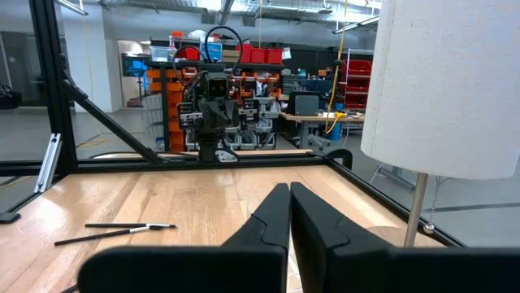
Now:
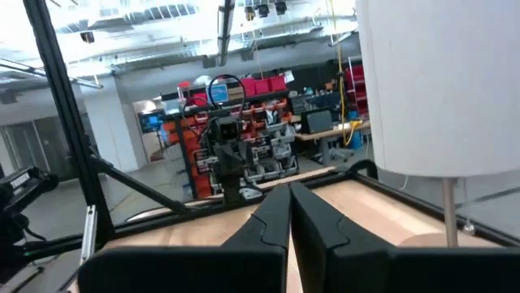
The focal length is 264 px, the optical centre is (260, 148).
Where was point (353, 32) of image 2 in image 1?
[359, 25]
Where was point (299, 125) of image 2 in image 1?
[285, 104]
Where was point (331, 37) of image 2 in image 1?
[337, 23]
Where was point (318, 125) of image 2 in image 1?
[303, 108]
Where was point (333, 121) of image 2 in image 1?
[319, 108]
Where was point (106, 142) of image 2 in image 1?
[81, 77]
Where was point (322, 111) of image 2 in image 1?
[311, 95]
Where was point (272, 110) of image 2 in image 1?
[263, 82]
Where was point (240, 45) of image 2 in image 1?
[244, 8]
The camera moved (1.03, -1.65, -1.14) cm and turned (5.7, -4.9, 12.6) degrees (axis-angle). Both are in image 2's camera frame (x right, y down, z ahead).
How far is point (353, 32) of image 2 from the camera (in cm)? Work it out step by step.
Same point in image 1: (359, 25)
Lens distortion: small
Corrected for the turn = (359, 25) rotated by (-5.7, 4.9, -12.6) degrees = (354, 32)
Parallax in x = 354 - 353 = 1 px, too small to triangulate
Depth: about 450.4 cm
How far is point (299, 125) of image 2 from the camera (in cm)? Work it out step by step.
Same point in image 1: (285, 104)
Lens distortion: small
Corrected for the turn = (285, 104) rotated by (-5.7, 4.9, -12.6) degrees = (300, 123)
Parallax in y = 123 - 125 = -2 px, too small to triangulate
Depth: about 249.7 cm
